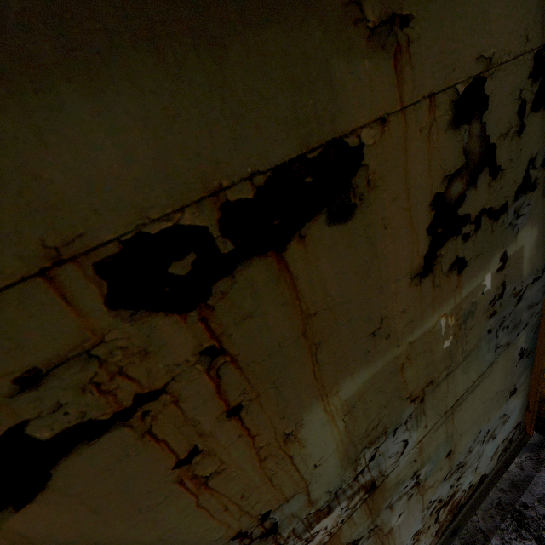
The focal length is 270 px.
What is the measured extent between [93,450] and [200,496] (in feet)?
1.27

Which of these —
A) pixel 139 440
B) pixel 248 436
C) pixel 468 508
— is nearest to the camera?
pixel 139 440

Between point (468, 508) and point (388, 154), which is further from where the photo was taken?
point (468, 508)

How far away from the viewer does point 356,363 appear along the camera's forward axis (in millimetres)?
1034

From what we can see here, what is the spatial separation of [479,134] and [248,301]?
42.7 inches

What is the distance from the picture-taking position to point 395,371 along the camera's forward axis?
3.90 feet

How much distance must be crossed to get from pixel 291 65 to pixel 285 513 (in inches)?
58.4

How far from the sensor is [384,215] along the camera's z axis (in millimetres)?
897

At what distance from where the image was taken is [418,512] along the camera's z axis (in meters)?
1.80

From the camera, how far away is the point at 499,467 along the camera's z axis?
2.47m

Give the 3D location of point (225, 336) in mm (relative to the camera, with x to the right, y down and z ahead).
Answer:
(-125, 170, 722)

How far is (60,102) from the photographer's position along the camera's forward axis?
0.45 m

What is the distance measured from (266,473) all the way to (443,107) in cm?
138

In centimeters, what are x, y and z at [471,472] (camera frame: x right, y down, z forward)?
(156, 157, 214)

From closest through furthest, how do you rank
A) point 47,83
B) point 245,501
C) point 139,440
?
point 47,83
point 139,440
point 245,501

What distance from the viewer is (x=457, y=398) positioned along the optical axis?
1615 millimetres

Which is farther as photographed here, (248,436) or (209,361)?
(248,436)

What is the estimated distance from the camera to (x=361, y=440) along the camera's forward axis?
1202 millimetres

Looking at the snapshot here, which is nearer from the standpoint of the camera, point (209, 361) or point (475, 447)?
point (209, 361)

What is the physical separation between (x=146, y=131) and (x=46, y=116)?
0.49ft

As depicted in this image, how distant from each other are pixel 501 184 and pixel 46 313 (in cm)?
167

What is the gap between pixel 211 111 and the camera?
0.56 meters

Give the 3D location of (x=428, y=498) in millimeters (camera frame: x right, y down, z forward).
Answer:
(1046, 1513, 1823)
